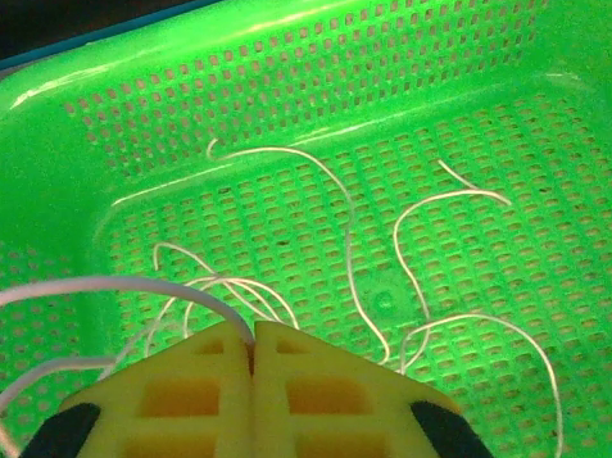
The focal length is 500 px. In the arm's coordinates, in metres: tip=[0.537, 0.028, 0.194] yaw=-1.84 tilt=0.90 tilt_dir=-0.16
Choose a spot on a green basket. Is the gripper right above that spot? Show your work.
Green basket: at (411, 42)
Where the gripper would land: (299, 376)
Gap right in the image ≈ 0.067 m
Gap up in the image ≈ 0.153 m
Image right, in the arm's axes = (cos(yaw), sin(yaw)) = (cos(-1.84), sin(-1.84)) = (-0.266, -0.964)
Image up, in the arm's axes = (-sin(yaw), cos(yaw)) = (0.964, -0.266)
Move = gap right · image right + gap up · image up = 0.067 · (-0.266, -0.964) + 0.153 · (0.964, -0.266) = (0.130, -0.105) m
Target = tip + move = (0.537, 0.028) + (0.130, -0.105) = (0.667, -0.077) m
Distance to move = √(0.130² + (-0.105)²) = 0.167 m
Lined up (within 0.02 m)? 0.167 ≥ 0.02, so no
